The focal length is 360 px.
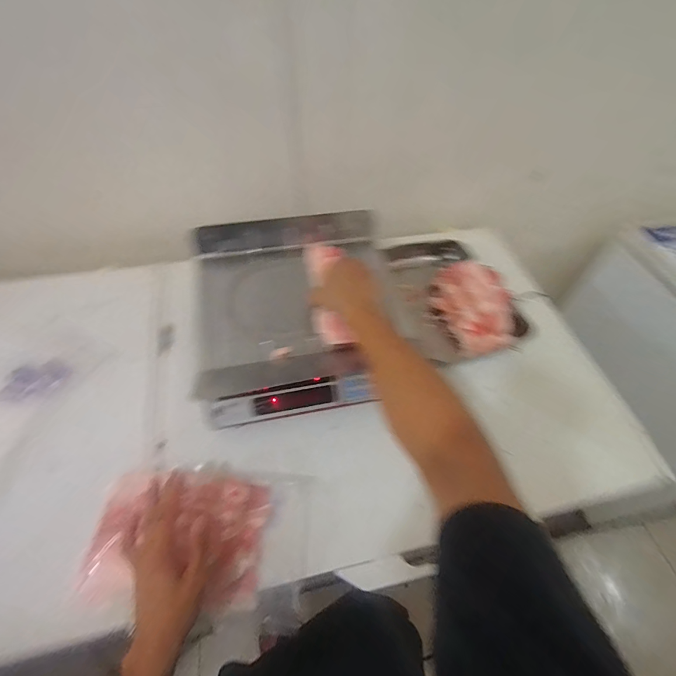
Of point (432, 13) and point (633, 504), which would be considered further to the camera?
point (633, 504)

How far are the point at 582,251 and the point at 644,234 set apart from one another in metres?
0.134

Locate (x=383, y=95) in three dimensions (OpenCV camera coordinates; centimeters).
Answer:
(8.7, -47.0, 70.2)

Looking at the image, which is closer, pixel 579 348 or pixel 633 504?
pixel 579 348

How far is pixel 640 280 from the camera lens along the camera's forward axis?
38.88 inches

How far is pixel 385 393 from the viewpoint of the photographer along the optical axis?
0.419 m

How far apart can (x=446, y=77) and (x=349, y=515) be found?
82.8 cm

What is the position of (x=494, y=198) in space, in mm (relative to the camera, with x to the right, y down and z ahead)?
(389, -346, 902)

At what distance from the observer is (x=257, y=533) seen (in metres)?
0.490

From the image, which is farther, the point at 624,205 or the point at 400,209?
the point at 624,205

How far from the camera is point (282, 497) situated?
52.3cm

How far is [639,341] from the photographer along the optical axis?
100.8 centimetres

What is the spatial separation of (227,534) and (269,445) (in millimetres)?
136

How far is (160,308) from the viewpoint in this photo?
70.0 cm

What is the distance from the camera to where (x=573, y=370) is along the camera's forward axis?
2.175 ft

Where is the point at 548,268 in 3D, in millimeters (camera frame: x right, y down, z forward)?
(615, -201, 1064)

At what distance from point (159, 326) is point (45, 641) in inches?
18.36

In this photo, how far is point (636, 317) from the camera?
3.302 feet

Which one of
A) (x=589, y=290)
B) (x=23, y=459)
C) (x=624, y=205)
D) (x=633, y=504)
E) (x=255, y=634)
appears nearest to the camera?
(x=255, y=634)

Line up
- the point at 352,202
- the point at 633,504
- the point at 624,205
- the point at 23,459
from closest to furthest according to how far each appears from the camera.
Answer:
the point at 23,459 → the point at 352,202 → the point at 624,205 → the point at 633,504

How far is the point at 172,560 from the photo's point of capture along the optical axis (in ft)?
1.301

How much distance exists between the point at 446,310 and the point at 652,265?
66.2 centimetres

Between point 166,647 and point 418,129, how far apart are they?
3.055ft
